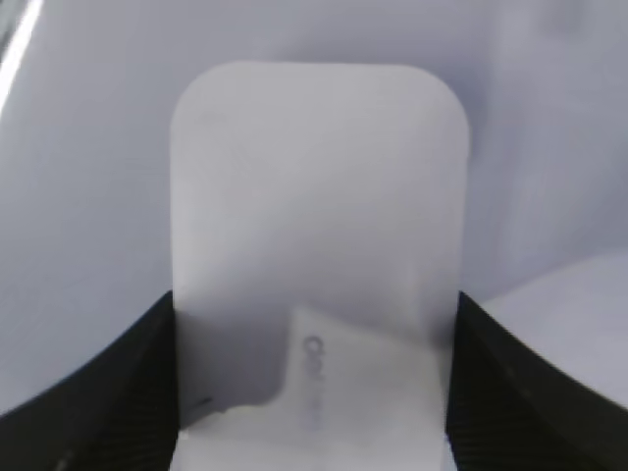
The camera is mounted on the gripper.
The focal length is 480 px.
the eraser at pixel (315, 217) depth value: 10 centimetres.
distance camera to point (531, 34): 12 centimetres.
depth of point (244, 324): 10 centimetres.
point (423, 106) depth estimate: 10 centimetres.
